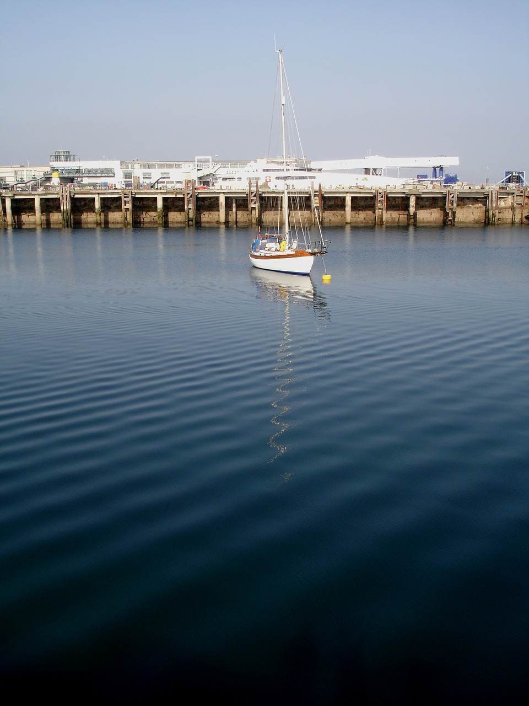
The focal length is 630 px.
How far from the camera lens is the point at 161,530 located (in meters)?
9.09

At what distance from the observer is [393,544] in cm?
873

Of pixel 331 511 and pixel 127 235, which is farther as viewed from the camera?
pixel 127 235

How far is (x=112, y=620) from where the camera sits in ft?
23.6

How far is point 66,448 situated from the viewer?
1196 cm

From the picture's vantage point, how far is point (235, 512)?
9.57 metres

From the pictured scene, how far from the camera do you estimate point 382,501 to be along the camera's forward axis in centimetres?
992

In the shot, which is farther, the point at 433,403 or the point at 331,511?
the point at 433,403

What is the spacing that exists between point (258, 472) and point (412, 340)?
39.0ft

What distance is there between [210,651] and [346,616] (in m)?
1.62

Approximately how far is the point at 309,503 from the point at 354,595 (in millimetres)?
2317

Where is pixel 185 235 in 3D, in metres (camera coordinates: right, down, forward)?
(-9.79, -14.66, 78.69)

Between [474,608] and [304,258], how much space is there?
32.8 metres

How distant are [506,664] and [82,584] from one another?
4.94 metres

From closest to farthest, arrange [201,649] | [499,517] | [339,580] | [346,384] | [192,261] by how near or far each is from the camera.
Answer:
1. [201,649]
2. [339,580]
3. [499,517]
4. [346,384]
5. [192,261]

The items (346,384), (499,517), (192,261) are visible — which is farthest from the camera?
(192,261)

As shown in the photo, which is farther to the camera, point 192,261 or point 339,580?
point 192,261

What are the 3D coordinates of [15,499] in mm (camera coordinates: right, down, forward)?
(-3916, 2303, 9938)

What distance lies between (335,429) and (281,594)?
19.0 ft

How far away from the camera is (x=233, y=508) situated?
9695 millimetres

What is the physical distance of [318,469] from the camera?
36.6ft

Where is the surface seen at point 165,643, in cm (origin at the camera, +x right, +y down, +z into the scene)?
(-107, 312, 677)

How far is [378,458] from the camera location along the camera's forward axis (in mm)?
11602
